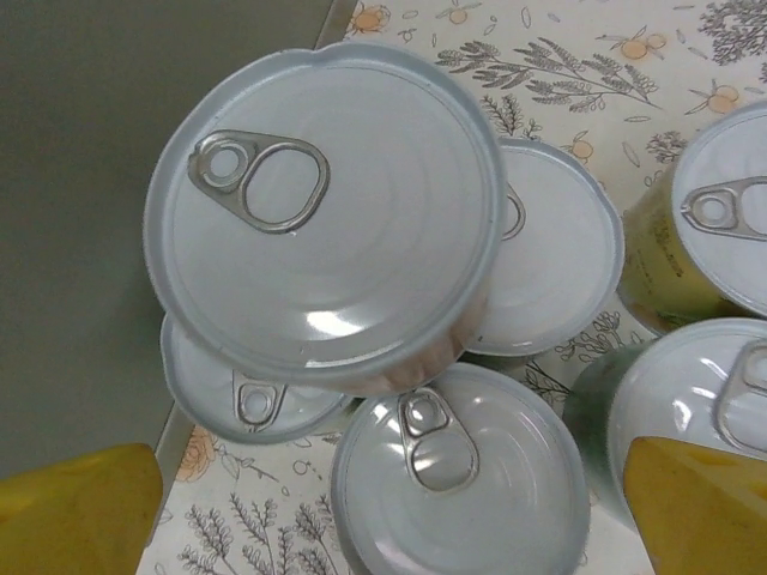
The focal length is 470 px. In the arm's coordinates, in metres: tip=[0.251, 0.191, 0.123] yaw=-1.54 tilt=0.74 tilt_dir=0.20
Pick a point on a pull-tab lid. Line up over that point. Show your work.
Pull-tab lid: pixel (246, 410)
Spot straight below the gripper: (415, 451)
Gap right in the image ≈ -0.056 m
Gap up in the image ≈ 0.013 m
Image right, in the arm's axes = (cos(yaw), sin(yaw)) = (cos(-1.54), sin(-1.54)) = (0.031, -1.000)
Image up, in the arm's axes = (-sin(yaw), cos(yaw)) = (1.000, 0.031)
Move = gap right × image right + gap up × image up = -0.056 × (0.031, -1.000) + 0.013 × (1.000, 0.031) = (0.011, 0.056) m
Target = tip + move = (0.251, 0.191) + (0.011, 0.056) = (0.262, 0.247) m
Distance to move = √(0.011² + 0.056²) = 0.057 m
Lined up before the move (within 0.02 m)? 0.057 ≥ 0.02, so no
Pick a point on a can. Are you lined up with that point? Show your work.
Can: pixel (690, 386)
Spot straight below the gripper: (415, 451)
Gap right in the image ≈ 0.080 m
Gap up in the image ≈ 0.016 m
Image right, in the arm's axes = (cos(yaw), sin(yaw)) = (cos(-1.54), sin(-1.54)) = (0.031, -1.000)
Image up, in the arm's axes = (-sin(yaw), cos(yaw)) = (1.000, 0.031)
Move = gap right × image right + gap up × image up = 0.080 × (0.031, -1.000) + 0.016 × (1.000, 0.031) = (0.018, -0.080) m
Target = tip + move = (0.251, 0.191) + (0.018, -0.080) = (0.269, 0.111) m
Distance to move = √(0.018² + (-0.080)²) = 0.082 m
Lined up (within 0.02 m)? 0.082 ≥ 0.02, so no
